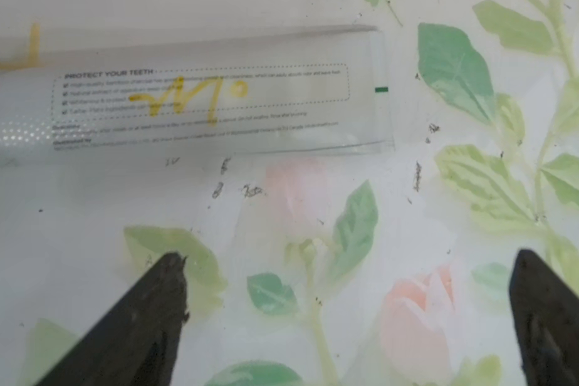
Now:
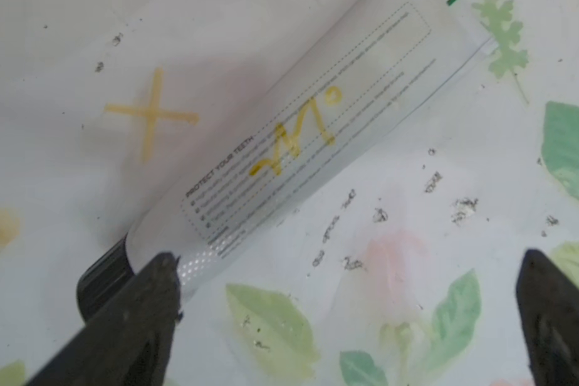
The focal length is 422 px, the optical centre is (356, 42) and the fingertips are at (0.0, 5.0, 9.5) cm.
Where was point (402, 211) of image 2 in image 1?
[295, 135]
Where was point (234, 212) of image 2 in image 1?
[122, 143]
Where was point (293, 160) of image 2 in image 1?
[184, 103]
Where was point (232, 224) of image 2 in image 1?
[121, 159]
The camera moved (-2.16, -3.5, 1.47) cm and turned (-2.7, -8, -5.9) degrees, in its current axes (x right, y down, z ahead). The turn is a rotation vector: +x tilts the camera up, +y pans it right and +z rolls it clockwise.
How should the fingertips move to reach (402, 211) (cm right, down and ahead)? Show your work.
Match in image 1: (295, 135)
Lens distortion: small
Without the rotation = (295, 135) rotated by (2.7, 8, 5.9) degrees = (347, 110)
Parallax in y = 110 − 211 = -101 px
Pixels from centre = 110 − 42 = 68 px
Depth = (focal length × move down − pixels from centre × move ahead) ÷ parallax = (422 × (-3.5) − 68 × 1.47) ÷ (-101) = (-1477 − 99.96) ÷ (-101) = -1576.96 ÷ (-101) = 15.6 cm
Right of the camera ≈ 1.7 cm
Down from the camera ≈ 5.9 cm
From the fingertips = (right, down, depth) − fingertips = (1.7, 5.9, 15.6) − (0.0, 5.0, 9.5) = (1.7, 0.9, 6.1) cm
Would the fingertips close on that exact spot? no
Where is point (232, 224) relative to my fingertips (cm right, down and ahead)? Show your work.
Match in image 1: (121, 159)
Lens distortion: small
Without the rotation = (121, 159) rotated by (2.7, 8, 5.9) degrees = (186, 111)
Parallax in y = 111 − 224 = -113 px
Pixels from centre = 111 − 42 = 69 px
Depth = (focal length × move down − pixels from centre × move ahead) ÷ parallax = (422 × (-3.5) − 69 × 1.47) ÷ (-113) = (-1477 − 101.43) ÷ (-113) = -1578.43 ÷ (-113) = 14.0 cm
Right of the camera ≈ -4.1 cm
Down from the camera ≈ 5.7 cm
From the fingertips = (right, down, depth) − fingertips = (-4.1, 5.7, 14.0) − (0.0, 5.0, 9.5) = (-4.1, 0.7, 4.5) cm
Would the fingertips close on that exact spot? no
